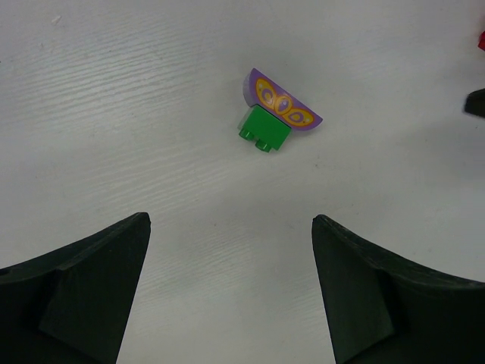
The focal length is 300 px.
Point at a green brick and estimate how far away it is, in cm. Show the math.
Location: (263, 128)
Edge pixels: (245, 117), (282, 142)
Span in the image = √((282 − 245)² + (142 − 117)²) = 45 px
Physical span ≈ 3.2 cm
Depth = focal length × physical span ÷ span in the image = 300 × 3.2 ÷ 45 = 21.3 cm
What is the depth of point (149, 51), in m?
0.222
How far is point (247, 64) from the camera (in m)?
0.233
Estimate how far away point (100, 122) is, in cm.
22.6
